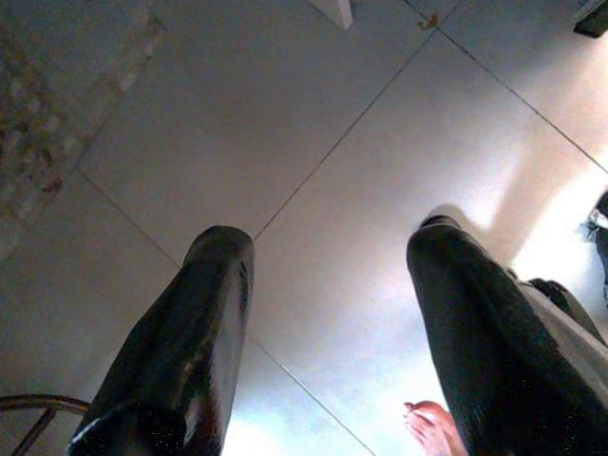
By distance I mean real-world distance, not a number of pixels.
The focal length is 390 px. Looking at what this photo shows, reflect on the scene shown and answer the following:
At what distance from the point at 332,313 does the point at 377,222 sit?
0.166m

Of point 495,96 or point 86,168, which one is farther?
point 86,168

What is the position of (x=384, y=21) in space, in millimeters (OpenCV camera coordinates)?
(115, -306, 573)

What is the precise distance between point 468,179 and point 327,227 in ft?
0.738

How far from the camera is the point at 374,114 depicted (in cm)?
58.9

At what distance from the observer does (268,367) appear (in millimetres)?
679

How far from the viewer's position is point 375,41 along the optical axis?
578mm

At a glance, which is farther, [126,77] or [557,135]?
[126,77]

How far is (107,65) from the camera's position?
66.8cm

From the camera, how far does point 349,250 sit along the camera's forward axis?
2.031ft

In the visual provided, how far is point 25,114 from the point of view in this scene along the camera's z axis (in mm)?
714

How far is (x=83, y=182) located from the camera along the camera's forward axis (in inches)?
28.06

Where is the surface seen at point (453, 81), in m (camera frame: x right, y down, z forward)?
(0.215, -0.214, 0.565)

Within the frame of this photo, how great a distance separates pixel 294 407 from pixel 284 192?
0.377 m

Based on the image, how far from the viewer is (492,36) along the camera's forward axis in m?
0.549

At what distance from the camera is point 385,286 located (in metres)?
0.615

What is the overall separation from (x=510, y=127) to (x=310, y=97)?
11.76 inches

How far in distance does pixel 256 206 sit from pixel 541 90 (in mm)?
455

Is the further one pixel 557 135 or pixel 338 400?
pixel 338 400

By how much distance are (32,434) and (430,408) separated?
2.170 feet

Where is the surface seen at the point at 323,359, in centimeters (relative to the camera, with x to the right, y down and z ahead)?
(2.8, 22.4, 65.5)
